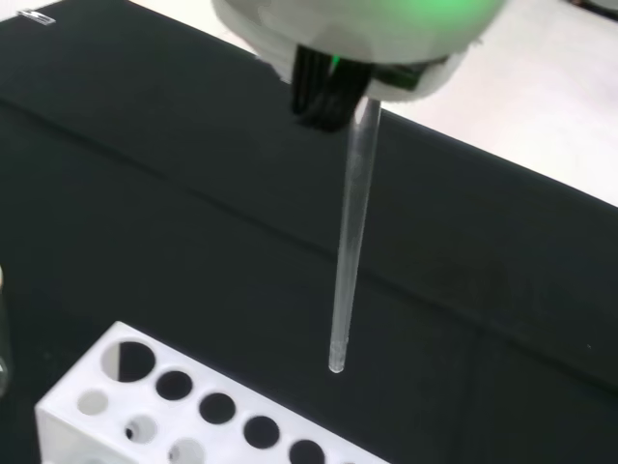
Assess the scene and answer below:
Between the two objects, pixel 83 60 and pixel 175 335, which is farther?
pixel 83 60

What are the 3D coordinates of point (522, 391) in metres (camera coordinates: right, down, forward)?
(0.185, 0.140, 0.520)

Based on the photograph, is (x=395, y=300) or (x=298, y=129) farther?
(x=298, y=129)

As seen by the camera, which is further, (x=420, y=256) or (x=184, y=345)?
(x=420, y=256)

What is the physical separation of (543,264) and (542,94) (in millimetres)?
1446

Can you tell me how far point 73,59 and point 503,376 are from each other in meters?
0.627

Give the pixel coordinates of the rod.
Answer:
[350,241]

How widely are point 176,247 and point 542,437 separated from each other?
356 mm

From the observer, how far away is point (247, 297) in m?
0.524

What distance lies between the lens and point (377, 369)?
49.9cm

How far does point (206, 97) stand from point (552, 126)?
133.4 cm

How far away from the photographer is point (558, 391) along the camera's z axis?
20.89 inches

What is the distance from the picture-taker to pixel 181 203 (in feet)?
1.958

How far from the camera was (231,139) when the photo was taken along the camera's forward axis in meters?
0.704

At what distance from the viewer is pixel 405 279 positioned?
1.940 feet

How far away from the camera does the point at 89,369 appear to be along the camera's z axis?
0.335 metres

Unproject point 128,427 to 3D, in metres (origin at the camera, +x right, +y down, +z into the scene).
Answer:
(-0.098, 0.105, 0.318)

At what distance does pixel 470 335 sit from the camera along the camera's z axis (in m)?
0.556
